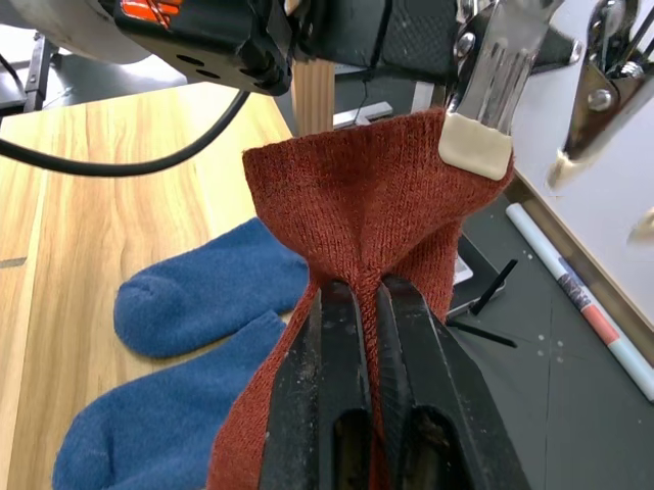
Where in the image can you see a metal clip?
(479, 112)

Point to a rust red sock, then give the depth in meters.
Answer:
(357, 204), 0.106 meters

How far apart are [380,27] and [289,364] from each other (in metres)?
0.095

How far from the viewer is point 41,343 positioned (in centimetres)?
28.6

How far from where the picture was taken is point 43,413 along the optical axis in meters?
0.256

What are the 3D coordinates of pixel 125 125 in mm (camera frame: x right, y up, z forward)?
(-245, 145, 476)

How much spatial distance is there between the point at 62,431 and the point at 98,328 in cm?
7.2

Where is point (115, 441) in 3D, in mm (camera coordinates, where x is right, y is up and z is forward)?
(-125, -114, 231)

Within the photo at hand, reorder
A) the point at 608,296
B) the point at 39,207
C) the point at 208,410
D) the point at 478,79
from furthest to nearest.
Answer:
the point at 608,296 → the point at 39,207 → the point at 208,410 → the point at 478,79

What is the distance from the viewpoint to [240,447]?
0.102 m

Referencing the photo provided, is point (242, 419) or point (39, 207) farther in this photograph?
point (39, 207)

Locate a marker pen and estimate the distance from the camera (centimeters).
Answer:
(578, 296), 110.6 centimeters

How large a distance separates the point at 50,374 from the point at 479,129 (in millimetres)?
310

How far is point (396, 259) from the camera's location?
10.0 cm

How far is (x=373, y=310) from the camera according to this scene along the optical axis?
9.0 centimetres

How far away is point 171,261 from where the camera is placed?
31.1 centimetres

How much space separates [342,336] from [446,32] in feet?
0.288

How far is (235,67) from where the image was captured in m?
0.117

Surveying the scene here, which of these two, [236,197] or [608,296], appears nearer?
[236,197]

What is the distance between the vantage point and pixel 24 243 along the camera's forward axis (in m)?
0.345
